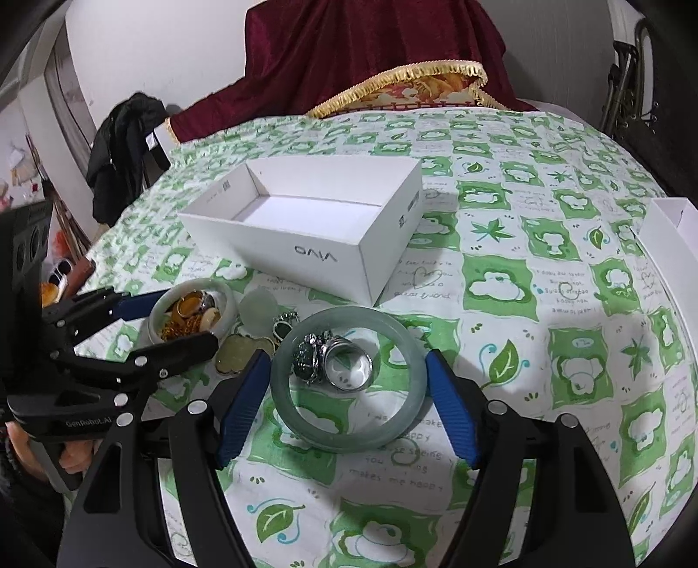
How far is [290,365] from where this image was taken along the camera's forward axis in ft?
0.414

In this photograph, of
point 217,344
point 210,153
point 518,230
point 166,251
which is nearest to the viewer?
point 217,344

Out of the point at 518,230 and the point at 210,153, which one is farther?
the point at 210,153

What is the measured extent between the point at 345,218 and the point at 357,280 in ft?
0.295

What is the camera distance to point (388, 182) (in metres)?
0.188

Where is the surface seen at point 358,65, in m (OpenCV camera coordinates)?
(0.021, -0.390, 0.356)

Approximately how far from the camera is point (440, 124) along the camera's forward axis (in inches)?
12.35

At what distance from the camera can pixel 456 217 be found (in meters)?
0.184

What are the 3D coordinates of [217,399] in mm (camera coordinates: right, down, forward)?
(-43, 38, 77)

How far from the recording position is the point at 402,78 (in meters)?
0.346

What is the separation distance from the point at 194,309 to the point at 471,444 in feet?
0.567

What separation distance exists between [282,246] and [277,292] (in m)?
0.038

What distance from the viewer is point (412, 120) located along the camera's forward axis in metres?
0.334

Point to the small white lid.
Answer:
(667,244)

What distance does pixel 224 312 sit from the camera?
0.163 m

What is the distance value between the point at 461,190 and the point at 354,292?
139 millimetres

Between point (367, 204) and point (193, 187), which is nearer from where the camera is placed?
point (367, 204)

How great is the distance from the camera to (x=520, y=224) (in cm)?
16.3
